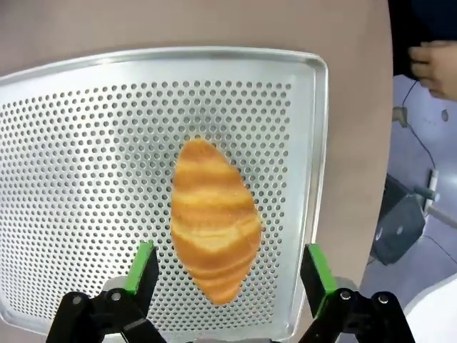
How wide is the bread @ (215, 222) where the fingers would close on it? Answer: 0.066 metres, roughly.
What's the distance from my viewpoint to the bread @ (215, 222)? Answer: It's roughly 0.171 metres from the lens.
